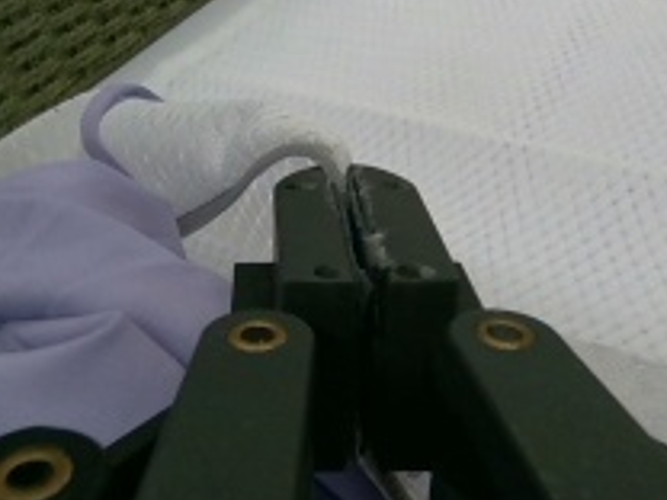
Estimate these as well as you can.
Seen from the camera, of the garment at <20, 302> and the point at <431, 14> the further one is the point at <431, 14>.
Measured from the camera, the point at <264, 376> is 6.7 centimetres away.
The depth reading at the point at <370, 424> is 8.5 centimetres.
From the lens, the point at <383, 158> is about 27.8 centimetres away.
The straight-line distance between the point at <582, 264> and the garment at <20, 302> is 17.2 centimetres.
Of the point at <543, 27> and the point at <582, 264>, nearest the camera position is the point at <582, 264>.
